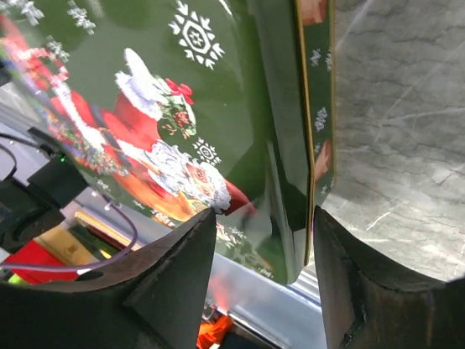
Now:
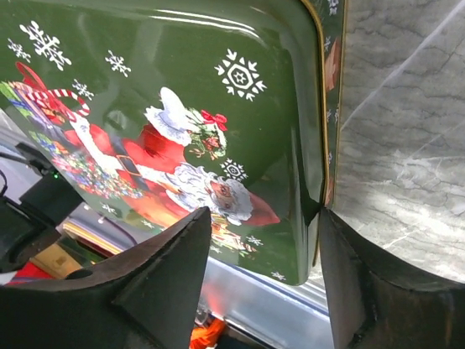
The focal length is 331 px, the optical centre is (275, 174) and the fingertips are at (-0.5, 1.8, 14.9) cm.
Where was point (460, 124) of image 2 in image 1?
[431, 72]
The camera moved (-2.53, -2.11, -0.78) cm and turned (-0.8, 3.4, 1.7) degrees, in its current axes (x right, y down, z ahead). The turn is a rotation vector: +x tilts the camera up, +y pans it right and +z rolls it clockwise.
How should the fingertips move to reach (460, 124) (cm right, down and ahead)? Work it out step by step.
Same point in image 1: (431, 72)
Lens distortion: small
Without the rotation = (431, 72) rotated by (0.8, -3.4, -1.7) degrees = (405, 65)
Shift in y = 65 − 124 = -59 px
Pixels from centre = 65 − 174 = -109 px
Depth = (focal length × move down − pixels from centre × move ahead) / shift = (331 × (-2.11) − (-109) × (-0.78)) / (-59) = (-698.41 − 85.02) / (-59) = -783.43 / (-59) = 13.3 cm
Right of the camera = (x − centre x) × depth / focal length = (460 − 275) × 13.3 / 331 = 7.4 cm
Down from the camera = (y − centre y) × depth / focal length = (124 − 174) × 13.3 / 331 = -2.0 cm
From the fingertips = (right, down, depth) − fingertips = (7.4, -2.0, 13.3) − (-0.5, 1.8, 14.9) = (7.9, -3.8, -1.6) cm
Between the fingers? no
